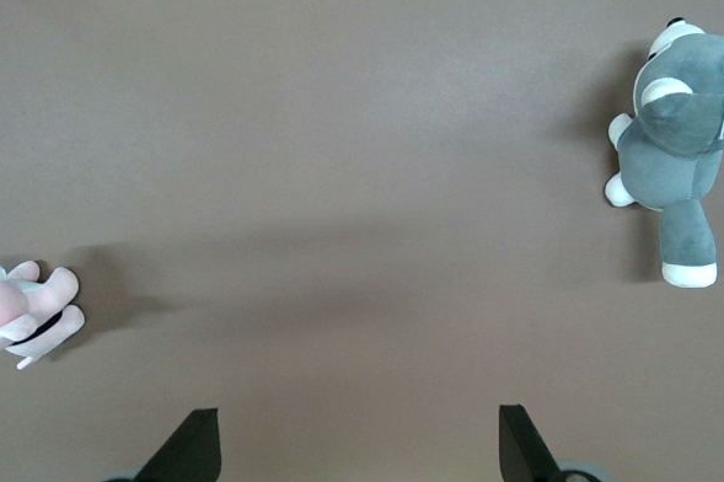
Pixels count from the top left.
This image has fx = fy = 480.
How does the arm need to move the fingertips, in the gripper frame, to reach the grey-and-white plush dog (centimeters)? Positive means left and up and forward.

(-29.7, 16.9, 28.3)

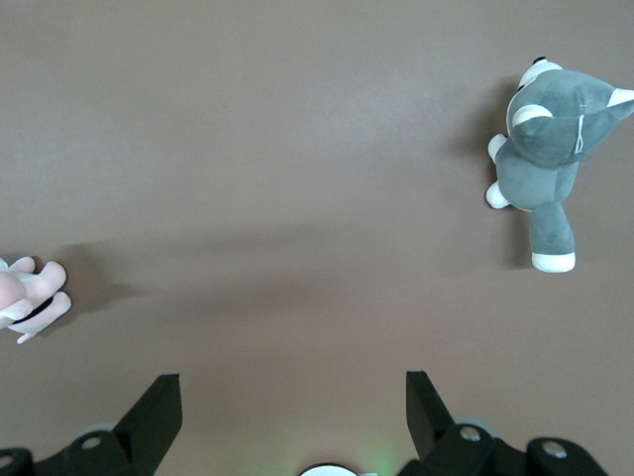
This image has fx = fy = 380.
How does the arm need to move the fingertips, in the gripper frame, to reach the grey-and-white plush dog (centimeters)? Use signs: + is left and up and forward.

(-29.0, 17.3, 28.8)

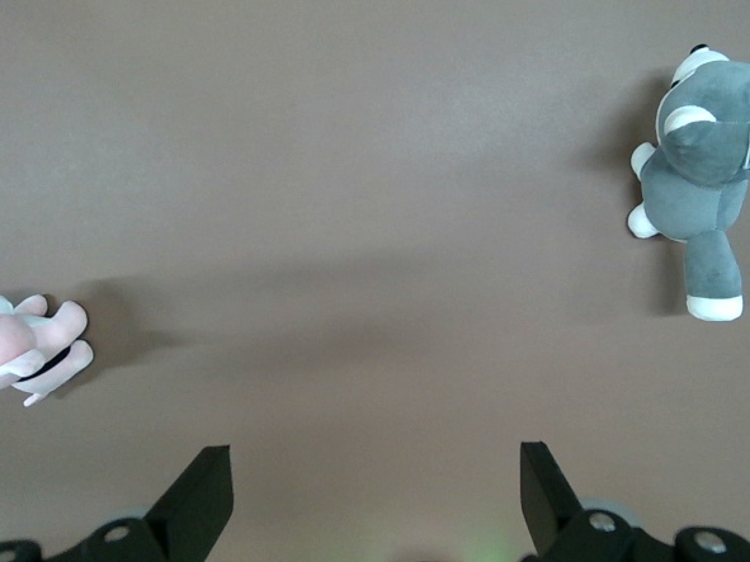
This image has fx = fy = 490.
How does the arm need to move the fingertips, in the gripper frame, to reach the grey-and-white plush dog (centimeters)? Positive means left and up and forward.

(-29.7, 16.7, 28.5)

